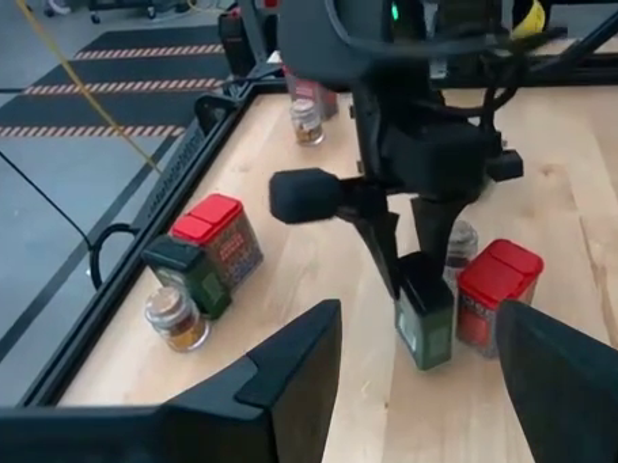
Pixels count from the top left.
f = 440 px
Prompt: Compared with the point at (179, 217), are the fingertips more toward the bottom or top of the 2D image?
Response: bottom

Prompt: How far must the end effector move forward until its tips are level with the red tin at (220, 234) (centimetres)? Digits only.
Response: 30.8

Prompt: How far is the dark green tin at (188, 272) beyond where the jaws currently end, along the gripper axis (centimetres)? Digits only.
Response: 26.5

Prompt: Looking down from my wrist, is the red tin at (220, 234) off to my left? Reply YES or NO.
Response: YES

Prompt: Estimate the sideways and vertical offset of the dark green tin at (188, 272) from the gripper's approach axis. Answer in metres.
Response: 0.179 left, 0.098 down

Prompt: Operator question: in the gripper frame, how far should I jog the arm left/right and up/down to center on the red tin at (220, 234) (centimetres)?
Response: 16.1 left, 7.7 down

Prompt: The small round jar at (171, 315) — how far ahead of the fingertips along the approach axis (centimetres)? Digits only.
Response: 24.9

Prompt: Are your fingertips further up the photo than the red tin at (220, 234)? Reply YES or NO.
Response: NO

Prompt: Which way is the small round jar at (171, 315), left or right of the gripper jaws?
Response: left

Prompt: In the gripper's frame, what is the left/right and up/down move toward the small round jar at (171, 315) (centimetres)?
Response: 19.3 left, 13.4 down

